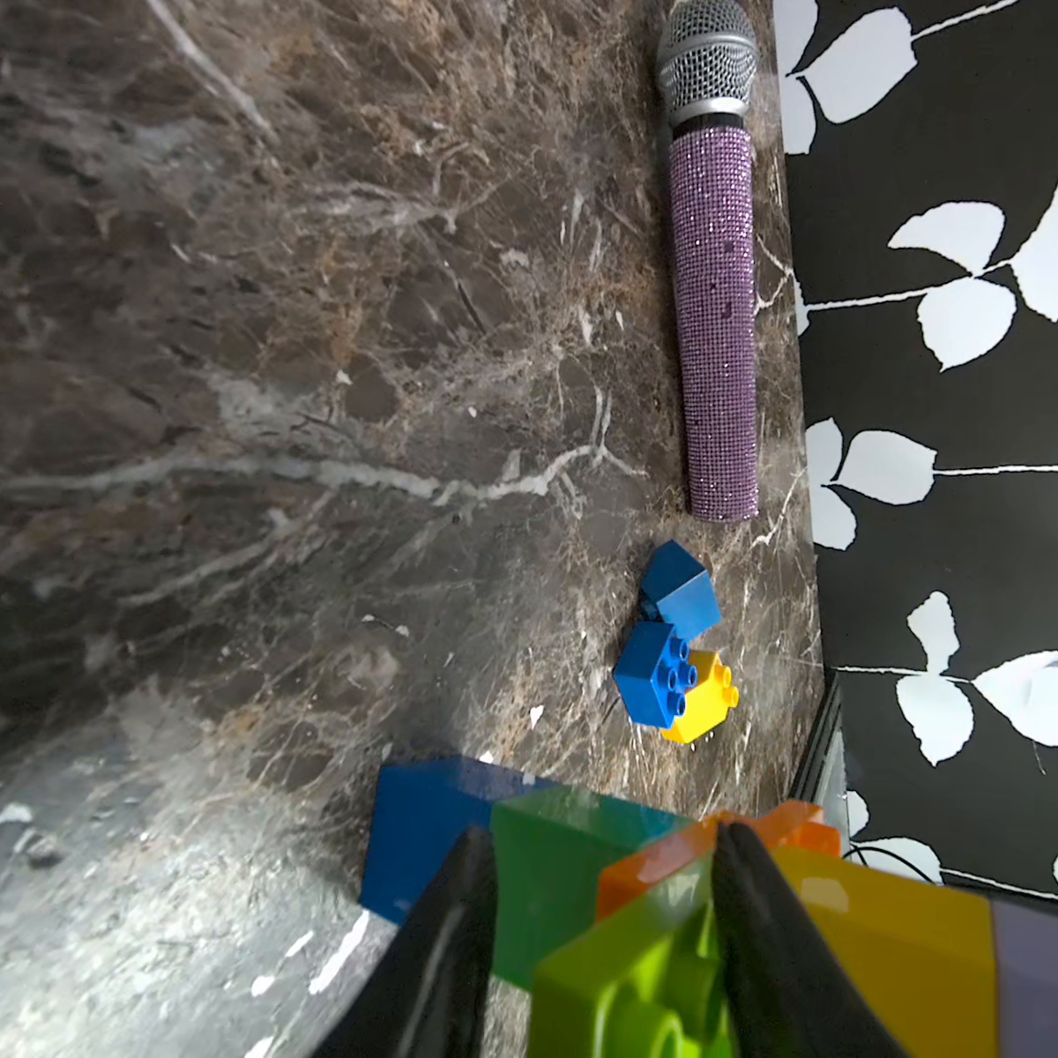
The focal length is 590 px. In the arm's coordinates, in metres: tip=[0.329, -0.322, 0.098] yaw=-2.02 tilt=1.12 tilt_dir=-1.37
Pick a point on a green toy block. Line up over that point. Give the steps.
Green toy block: at (631, 997)
Spot straight below the gripper: (296, 768)
Error right in the image ≈ -0.018 m (measured parallel to the ground, though from here the point appears right of the landing spot)
Error up in the image ≈ -0.007 m
Image right, in the arm's axes = (cos(yaw), sin(yaw)) = (cos(-2.02), sin(-2.02)) = (-0.434, -0.901)
Image up, in the arm's axes = (-sin(yaw), cos(yaw)) = (0.901, -0.434)
Move = error right * image right + error up * image up = -0.018 * (-0.434, -0.901) + (-0.007) * (0.901, -0.434) = (0.002, 0.019) m
Target = tip + move = (0.329, -0.322) + (0.002, 0.019) = (0.331, -0.303) m
Distance to move = sqrt(0.002^2 + 0.019^2) = 0.019 m
Lined up before moving (within 0.02 m)? 0.019 < 0.02, so yes
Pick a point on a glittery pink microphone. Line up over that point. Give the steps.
Glittery pink microphone: at (708, 53)
Spot straight below the gripper: (296, 768)
Error right in the image ≈ 0.158 m
Error up in the image ≈ 0.271 m
Image right, in the arm's axes = (cos(yaw), sin(yaw)) = (cos(-2.02), sin(-2.02)) = (-0.434, -0.901)
Image up, in the arm's axes = (-sin(yaw), cos(yaw)) = (0.901, -0.434)
Move = error right * image right + error up * image up = 0.158 * (-0.434, -0.901) + 0.271 * (0.901, -0.434) = (0.176, -0.260) m
Target = tip + move = (0.329, -0.322) + (0.176, -0.260) = (0.505, -0.582) m
Distance to move = sqrt(0.176^2 + (-0.260)^2) = 0.314 m
Lined up before moving (within 0.02 m)? 0.314 >= 0.02, so no
